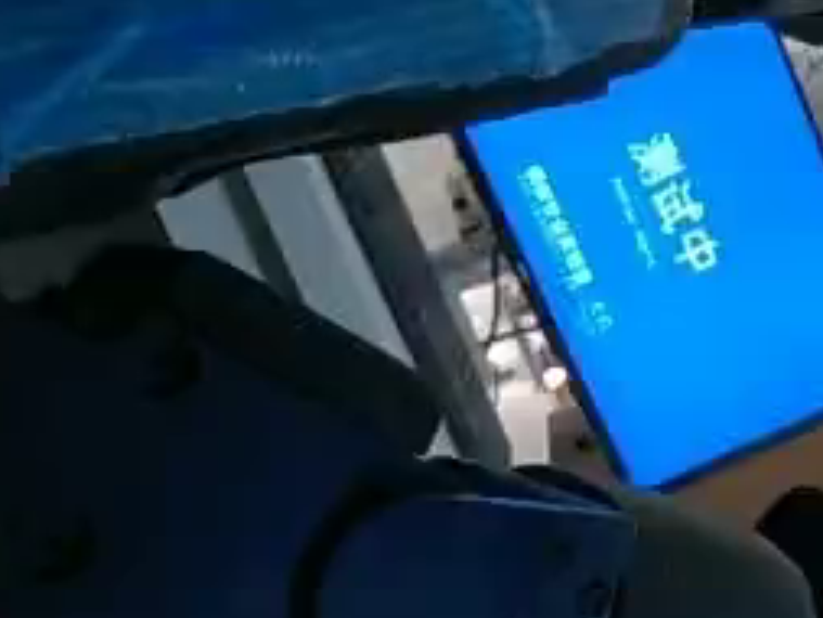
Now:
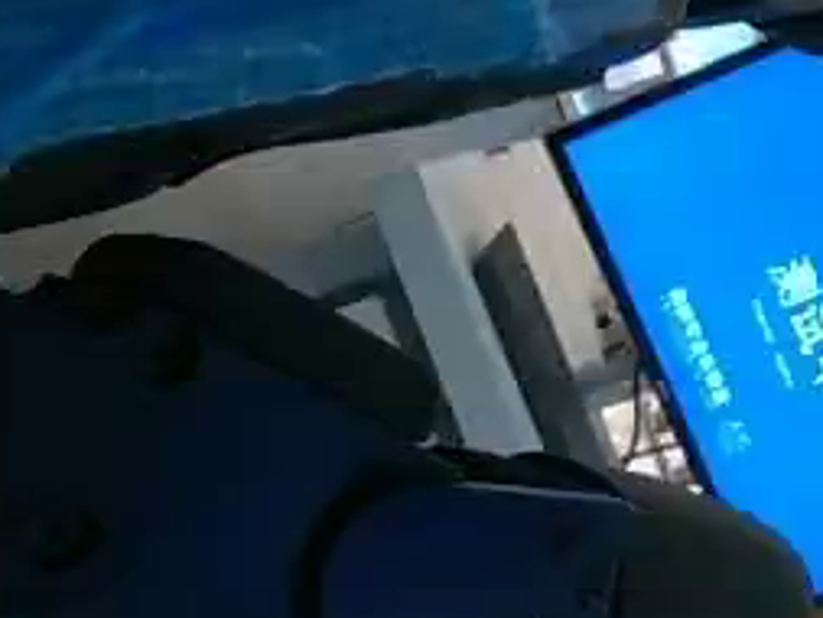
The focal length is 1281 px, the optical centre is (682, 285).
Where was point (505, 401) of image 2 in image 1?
[358, 287]
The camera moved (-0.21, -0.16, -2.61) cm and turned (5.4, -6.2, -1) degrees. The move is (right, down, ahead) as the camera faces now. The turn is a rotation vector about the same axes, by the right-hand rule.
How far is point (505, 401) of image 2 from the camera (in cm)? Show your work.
Same point in image 1: (358, 287)
Lens distortion: small
Corrected for the turn = (358, 287) rotated by (-5.4, 6.2, 1) degrees = (500, 403)
Parallax in x = 500 − 505 = -5 px, too small to triangulate
Estimated depth ≈ 106.7 cm
